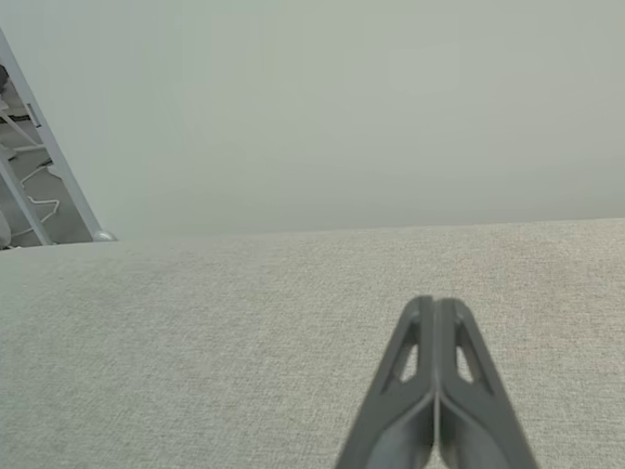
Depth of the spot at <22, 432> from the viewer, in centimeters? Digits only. 33
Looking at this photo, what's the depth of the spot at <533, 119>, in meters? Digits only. 0.51
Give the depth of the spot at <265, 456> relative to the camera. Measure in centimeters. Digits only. 26
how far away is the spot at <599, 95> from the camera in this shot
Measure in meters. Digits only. 0.48
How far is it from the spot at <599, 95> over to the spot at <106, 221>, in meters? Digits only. 0.61
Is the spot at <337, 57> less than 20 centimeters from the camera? no
